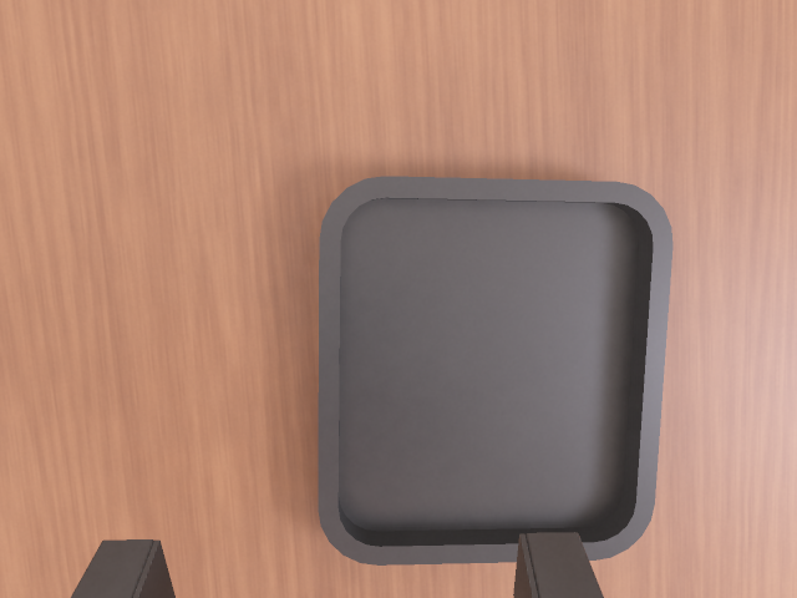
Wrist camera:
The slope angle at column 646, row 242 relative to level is 89°.
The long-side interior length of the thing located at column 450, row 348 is 9 cm.
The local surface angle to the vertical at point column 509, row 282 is 90°.
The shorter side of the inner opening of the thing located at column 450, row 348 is 8 cm.
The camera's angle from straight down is 9°.
